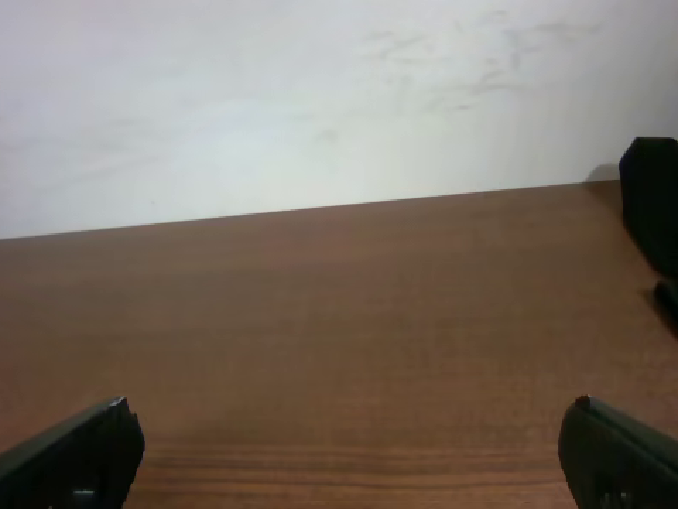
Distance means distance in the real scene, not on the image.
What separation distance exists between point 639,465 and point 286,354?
32.9cm

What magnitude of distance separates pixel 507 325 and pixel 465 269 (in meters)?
0.093

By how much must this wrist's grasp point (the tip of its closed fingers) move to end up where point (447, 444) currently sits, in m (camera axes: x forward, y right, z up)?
(0.189, 0.066, -0.084)

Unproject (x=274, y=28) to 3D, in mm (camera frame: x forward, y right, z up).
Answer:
(535, -75, 264)

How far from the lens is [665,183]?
1.512 feet

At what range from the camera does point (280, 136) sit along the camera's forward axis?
59.5 centimetres

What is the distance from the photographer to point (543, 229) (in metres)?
0.502

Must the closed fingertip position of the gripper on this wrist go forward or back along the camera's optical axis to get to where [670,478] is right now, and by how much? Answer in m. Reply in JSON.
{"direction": "back", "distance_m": 0.031}

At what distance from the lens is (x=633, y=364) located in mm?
317

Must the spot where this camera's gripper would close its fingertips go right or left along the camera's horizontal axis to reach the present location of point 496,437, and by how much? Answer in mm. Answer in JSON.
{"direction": "right", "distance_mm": 97}

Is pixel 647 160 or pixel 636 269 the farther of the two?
pixel 647 160

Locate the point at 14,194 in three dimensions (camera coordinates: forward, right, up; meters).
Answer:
(0.660, -0.465, 0.086)

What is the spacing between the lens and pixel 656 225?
44.4 cm

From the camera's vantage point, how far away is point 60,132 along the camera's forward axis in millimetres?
611

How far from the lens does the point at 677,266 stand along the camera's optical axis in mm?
396

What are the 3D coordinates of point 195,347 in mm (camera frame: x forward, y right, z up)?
(408, -127, -82)

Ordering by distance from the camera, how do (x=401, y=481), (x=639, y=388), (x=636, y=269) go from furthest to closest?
(x=636, y=269) > (x=639, y=388) > (x=401, y=481)

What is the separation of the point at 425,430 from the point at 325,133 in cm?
40.5

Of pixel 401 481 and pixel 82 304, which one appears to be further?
pixel 82 304

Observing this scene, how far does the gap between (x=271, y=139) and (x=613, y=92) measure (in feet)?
1.393

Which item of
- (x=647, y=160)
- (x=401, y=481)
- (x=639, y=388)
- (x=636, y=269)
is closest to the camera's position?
(x=401, y=481)

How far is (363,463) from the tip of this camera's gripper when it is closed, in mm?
210

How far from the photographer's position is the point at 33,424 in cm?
35.3

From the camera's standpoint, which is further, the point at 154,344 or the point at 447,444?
the point at 154,344

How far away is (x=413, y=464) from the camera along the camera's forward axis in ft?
0.906

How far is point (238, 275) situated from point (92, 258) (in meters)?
0.230

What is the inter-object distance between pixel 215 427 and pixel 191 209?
396mm
